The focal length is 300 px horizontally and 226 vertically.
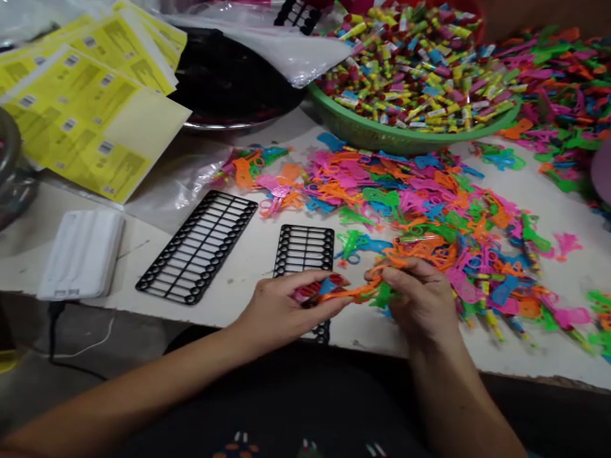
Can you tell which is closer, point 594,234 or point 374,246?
point 374,246

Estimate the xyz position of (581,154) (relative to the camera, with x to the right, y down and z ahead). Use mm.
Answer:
(543, -195, 573)

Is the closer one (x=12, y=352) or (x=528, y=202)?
(x=528, y=202)

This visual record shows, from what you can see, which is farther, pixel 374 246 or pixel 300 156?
pixel 300 156

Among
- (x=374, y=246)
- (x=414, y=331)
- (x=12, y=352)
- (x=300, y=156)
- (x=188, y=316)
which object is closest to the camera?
(x=414, y=331)

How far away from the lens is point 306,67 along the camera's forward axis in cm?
35.5

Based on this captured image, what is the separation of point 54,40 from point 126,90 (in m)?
0.165

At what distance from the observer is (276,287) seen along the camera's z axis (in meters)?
0.253

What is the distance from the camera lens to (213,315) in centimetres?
39.1

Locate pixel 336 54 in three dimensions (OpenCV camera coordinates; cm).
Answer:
(4.1, -30.5, 37.1)

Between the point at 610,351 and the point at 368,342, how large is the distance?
35.1cm

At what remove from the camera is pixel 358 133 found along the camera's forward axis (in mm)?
443

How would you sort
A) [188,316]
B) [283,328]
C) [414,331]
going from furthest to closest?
[188,316] > [414,331] > [283,328]

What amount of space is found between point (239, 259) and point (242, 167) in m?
0.188

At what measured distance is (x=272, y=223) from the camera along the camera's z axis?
0.453 metres

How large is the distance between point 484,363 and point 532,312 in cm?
11.6

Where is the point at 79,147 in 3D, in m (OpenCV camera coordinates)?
(-0.317, -0.152, 0.405)

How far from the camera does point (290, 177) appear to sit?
0.482m

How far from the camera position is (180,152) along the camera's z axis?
0.501 metres

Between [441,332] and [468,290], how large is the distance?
164mm

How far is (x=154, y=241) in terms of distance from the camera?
41.4cm

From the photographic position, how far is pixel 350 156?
49.0cm

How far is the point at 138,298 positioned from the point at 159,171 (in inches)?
9.46
